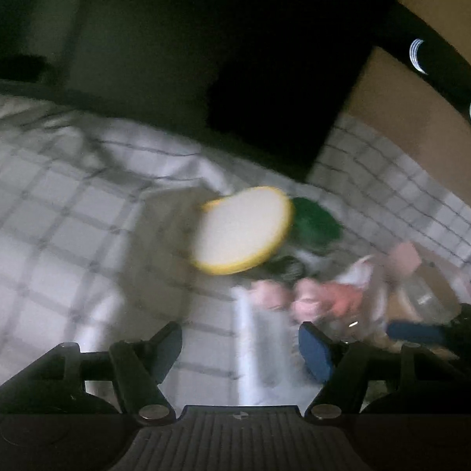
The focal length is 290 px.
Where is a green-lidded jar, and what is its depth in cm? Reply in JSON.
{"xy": [315, 223], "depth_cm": 27.7}
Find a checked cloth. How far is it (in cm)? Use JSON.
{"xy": [23, 232], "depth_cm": 18.3}
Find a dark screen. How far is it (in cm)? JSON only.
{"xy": [265, 77], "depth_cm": 25.0}
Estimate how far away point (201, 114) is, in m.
0.277
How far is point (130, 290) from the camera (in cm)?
21.2
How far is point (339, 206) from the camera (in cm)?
41.0
